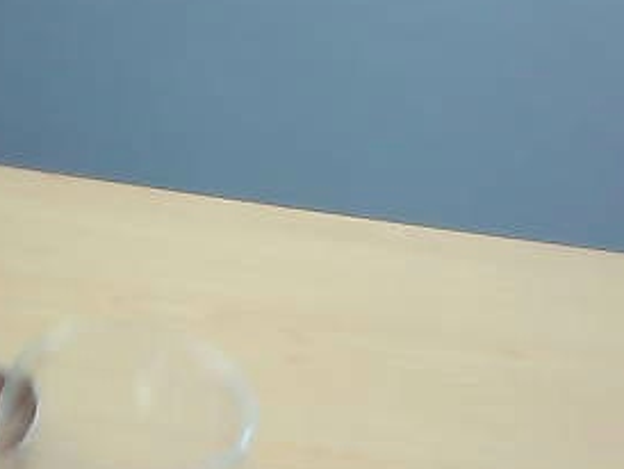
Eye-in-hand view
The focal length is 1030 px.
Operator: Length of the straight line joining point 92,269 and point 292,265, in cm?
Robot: Approximately 15.5 cm.
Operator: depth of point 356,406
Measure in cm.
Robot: Somewhere near 63.1 cm.
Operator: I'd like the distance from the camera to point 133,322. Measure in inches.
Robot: It's 25.9 in away.
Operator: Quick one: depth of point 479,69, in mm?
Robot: 1828 mm.
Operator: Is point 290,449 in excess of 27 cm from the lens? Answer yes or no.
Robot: Yes.
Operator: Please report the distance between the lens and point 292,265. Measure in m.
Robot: Around 0.777 m.
